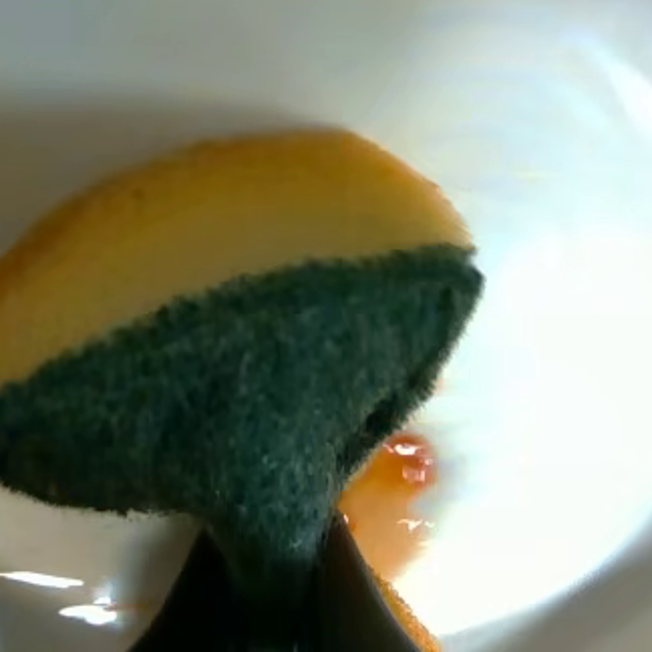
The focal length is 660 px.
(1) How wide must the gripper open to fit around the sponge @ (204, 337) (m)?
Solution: About 0.05 meters.
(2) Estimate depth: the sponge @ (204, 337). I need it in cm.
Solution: About 6 centimeters.
